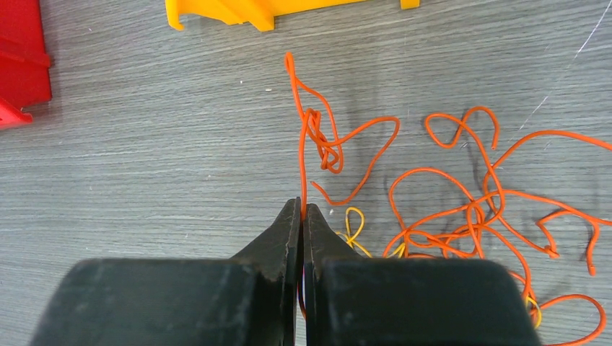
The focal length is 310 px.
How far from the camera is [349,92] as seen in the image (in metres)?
0.19

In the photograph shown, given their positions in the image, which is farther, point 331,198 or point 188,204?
point 188,204

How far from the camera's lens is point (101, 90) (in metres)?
0.26

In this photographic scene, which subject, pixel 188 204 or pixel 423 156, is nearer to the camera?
pixel 423 156

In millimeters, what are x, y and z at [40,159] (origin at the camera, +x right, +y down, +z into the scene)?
(-245, -13, 282)

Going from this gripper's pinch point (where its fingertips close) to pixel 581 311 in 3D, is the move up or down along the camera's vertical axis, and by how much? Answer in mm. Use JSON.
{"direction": "down", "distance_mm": 54}

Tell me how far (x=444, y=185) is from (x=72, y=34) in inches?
12.54

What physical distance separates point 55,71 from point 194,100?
0.15 m

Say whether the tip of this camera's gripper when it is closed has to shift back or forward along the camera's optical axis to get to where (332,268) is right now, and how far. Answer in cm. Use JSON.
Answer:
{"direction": "back", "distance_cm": 11.4}

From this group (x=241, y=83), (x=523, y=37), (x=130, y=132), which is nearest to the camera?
(x=523, y=37)

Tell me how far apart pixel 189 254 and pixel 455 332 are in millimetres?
232

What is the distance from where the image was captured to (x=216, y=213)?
0.737 feet

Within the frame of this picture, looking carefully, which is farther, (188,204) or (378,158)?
(188,204)

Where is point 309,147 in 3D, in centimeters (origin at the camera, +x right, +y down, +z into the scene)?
(0.1, -1.7, 20.1)

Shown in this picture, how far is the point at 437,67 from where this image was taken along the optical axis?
0.577 ft

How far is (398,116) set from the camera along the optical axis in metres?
0.18

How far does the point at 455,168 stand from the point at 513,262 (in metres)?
0.06

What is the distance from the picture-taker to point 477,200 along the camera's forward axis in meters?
0.17

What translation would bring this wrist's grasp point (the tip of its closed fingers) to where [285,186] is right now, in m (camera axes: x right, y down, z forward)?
(-0.012, -0.009, 0.058)

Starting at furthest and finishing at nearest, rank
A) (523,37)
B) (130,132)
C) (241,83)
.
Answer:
(130,132) > (241,83) > (523,37)

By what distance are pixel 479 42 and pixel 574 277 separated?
5.23 inches

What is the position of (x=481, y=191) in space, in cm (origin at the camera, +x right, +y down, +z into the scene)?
(9.5, 0.9, 17.1)

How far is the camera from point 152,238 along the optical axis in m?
0.24

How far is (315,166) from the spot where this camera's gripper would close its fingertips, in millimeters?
56

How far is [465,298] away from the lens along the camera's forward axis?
0.03 meters

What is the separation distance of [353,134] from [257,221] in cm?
8.8

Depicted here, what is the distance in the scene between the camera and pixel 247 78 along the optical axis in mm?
213
